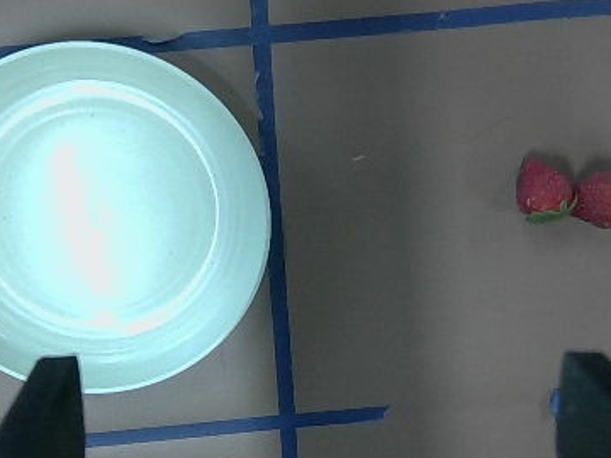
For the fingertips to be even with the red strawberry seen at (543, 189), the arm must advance 283 millimetres.
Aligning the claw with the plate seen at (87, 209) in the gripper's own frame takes 116 millimetres left and 36 millimetres down.
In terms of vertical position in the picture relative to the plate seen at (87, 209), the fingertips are further down.
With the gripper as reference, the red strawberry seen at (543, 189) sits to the right.
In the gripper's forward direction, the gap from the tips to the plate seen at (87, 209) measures 283 millimetres.
